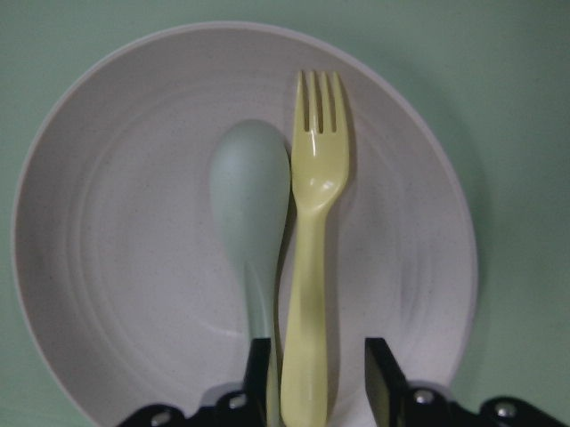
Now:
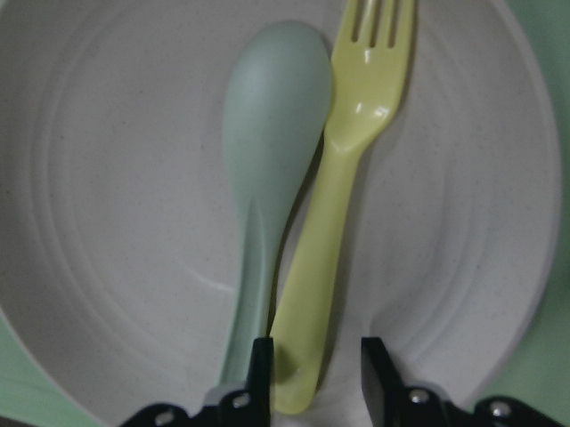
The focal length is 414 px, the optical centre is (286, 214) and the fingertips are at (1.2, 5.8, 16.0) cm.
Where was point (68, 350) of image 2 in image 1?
[110, 402]
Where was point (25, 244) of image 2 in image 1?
[67, 317]
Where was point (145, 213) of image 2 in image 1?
[161, 280]
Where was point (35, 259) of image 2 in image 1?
[76, 328]
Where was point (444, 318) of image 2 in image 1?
[411, 338]
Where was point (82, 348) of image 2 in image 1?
[121, 398]
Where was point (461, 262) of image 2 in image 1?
[417, 290]
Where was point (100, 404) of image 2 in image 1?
out of view
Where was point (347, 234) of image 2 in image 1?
[327, 278]
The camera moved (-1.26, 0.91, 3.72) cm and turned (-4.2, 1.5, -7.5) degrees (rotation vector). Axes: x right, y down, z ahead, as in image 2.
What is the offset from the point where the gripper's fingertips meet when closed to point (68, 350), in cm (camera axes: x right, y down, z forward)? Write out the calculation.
Match in image 1: (110, 402)
Lens distortion: small, but there's too little parallax to triangulate reliably
Depth by eye ~ 16.4 cm
Right of the camera = (x - centre x) * depth / focal length = (68 - 286) * 16.4 / 414 = -8.6 cm
Down from the camera = (y - centre y) * depth / focal length = (350 - 214) * 16.4 / 414 = 5.4 cm
From the fingertips = (right, down, depth) - fingertips = (-8.6, 5.4, 16.4) - (1.2, 5.8, 16.0) = (-9.8, -0.4, 0.4) cm
Would the fingertips close on that exact spot? no
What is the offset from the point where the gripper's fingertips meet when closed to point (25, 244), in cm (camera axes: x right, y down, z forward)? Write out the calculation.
Match in image 1: (67, 317)
Lens distortion: small, but there's too little parallax to triangulate reliably
Depth by eye ~ 16.2 cm
Right of the camera = (x - centre x) * depth / focal length = (25 - 286) * 16.2 / 414 = -10.2 cm
Down from the camera = (y - centre y) * depth / focal length = (244 - 214) * 16.2 / 414 = 1.2 cm
From the fingertips = (right, down, depth) - fingertips = (-10.2, 1.2, 16.2) - (1.2, 5.8, 16.0) = (-11.4, -4.6, 0.2) cm
Would the fingertips close on that exact spot? no
